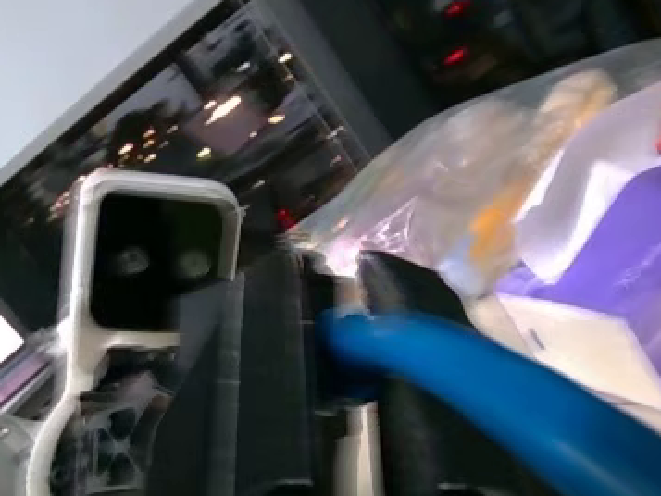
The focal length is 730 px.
(1) Would the surface at <243, 398> be more than 2 in from the camera in this shot?
[1] Yes
[2] No
Solution: [1]
(2) Measure how much further back the surface at <373, 267> is relative to the surface at <626, 434>.
[1] 1.2 in
[2] 0.7 in
Solution: [1]
(3) From the camera, how far is the surface at <626, 137>?
[1] 28.0 in
[2] 15.0 in
Solution: [2]
(4) If I'm looking through this camera, how far away is the surface at <426, 308>?
[1] 3.0 in
[2] 2.1 in
[3] 1.0 in
[4] 1.4 in
Solution: [1]
(5) What's the distance to the surface at <280, 317> from the camera position?
[1] 3.0 in
[2] 15.5 in
[3] 5.2 in
[4] 9.0 in
Solution: [1]
